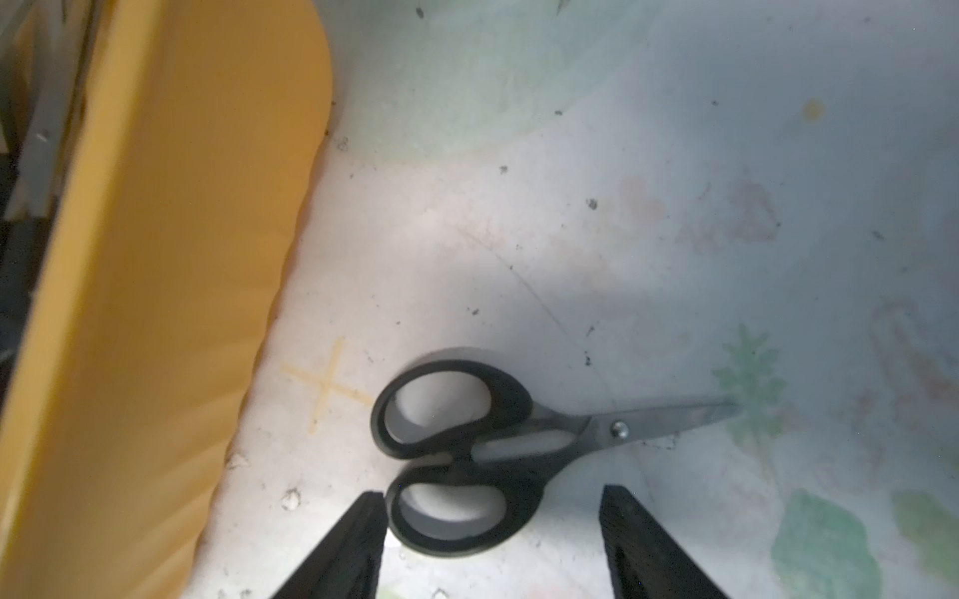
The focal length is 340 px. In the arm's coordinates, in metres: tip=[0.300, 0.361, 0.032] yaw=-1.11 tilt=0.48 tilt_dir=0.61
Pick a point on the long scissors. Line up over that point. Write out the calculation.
Long scissors: at (517, 475)
Going straight down, the gripper lands at: (490, 475)
Error right in the picture ≈ 0.009 m
Error up in the picture ≈ 0.000 m
Picture right, in the arm's axes = (cos(yaw), sin(yaw)) = (cos(-1.11), sin(-1.11)) = (0.445, -0.896)
Picture up, in the arm's axes = (-sin(yaw), cos(yaw)) = (0.896, 0.445)
Move = error right × picture right + error up × picture up = 0.009 × (0.445, -0.896) + 0.000 × (0.896, 0.445) = (0.004, -0.008) m
Target = tip + move = (0.300, 0.361) + (0.004, -0.008) = (0.304, 0.353) m
Distance to move = √(0.004² + (-0.008)²) = 0.009 m
Lined up before the move (within 0.02 m)? 0.009 < 0.02, so yes
